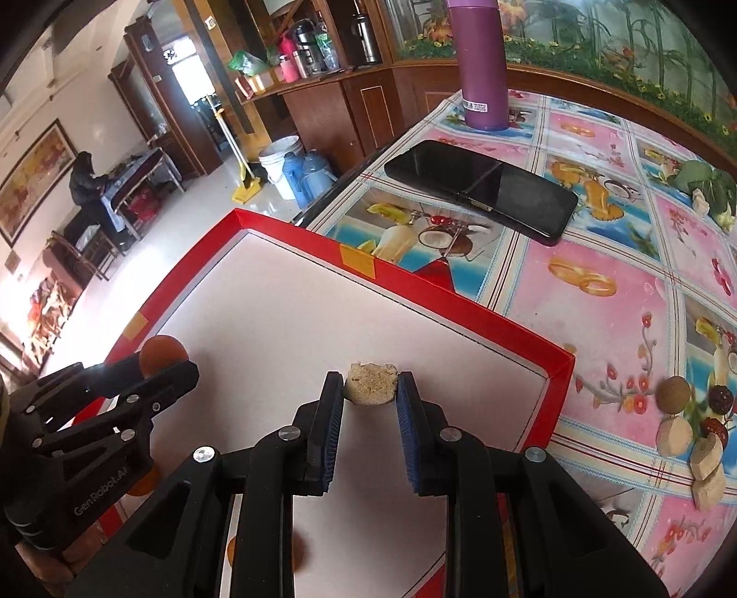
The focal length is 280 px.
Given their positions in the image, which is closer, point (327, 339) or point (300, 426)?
point (300, 426)

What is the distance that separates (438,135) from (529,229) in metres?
0.194

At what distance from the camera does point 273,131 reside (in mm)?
1621

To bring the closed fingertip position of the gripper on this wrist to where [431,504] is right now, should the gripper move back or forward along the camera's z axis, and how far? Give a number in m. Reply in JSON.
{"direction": "back", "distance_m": 0.028}

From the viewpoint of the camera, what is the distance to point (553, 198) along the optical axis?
18.2cm

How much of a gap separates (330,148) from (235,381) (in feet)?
5.050

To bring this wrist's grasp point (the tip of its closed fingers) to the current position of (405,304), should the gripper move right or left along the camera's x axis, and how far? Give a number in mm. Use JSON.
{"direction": "right", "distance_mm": 21}

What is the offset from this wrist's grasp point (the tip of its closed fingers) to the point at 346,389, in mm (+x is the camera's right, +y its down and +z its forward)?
(-10, 0, -8)

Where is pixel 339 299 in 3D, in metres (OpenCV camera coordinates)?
(-0.016, -0.005, 0.172)

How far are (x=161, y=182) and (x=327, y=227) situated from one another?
4.207 meters

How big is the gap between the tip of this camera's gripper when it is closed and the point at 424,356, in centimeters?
3.3

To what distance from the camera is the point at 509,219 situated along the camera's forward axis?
0.181 metres

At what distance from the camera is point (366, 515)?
4.06 inches

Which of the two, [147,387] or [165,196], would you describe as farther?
[165,196]

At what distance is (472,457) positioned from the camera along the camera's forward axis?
6.4cm

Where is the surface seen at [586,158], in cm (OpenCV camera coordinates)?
(25.9, -17.5, 22.1)

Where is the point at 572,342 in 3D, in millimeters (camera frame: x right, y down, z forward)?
(118, 20, 130)

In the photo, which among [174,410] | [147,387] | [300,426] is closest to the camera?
[300,426]

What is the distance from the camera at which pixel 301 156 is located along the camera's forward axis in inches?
57.02

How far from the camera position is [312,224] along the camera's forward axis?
0.224 metres

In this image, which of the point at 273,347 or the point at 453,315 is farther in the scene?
the point at 273,347

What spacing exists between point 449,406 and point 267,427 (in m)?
0.094

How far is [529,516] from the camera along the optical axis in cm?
4.5

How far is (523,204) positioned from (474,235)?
52 mm

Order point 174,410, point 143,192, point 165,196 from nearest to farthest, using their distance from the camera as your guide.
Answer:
point 174,410
point 143,192
point 165,196

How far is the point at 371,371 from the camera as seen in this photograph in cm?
12.2

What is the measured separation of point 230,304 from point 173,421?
0.310 feet
